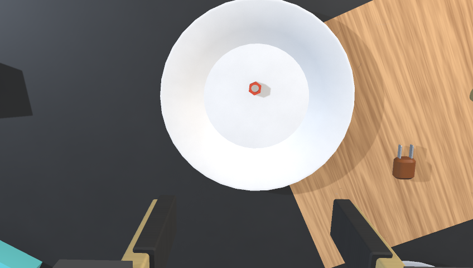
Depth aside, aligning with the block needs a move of 283 millimetres to the left and 197 millimetres down.
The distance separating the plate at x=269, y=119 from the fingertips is 268 millimetres.
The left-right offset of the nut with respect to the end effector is 18 millimetres to the right.
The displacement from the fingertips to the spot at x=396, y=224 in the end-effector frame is 190 millimetres to the right, 145 millimetres down and 262 millimetres forward.
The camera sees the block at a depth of 442 millimetres.
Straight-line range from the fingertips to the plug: 311 millimetres.
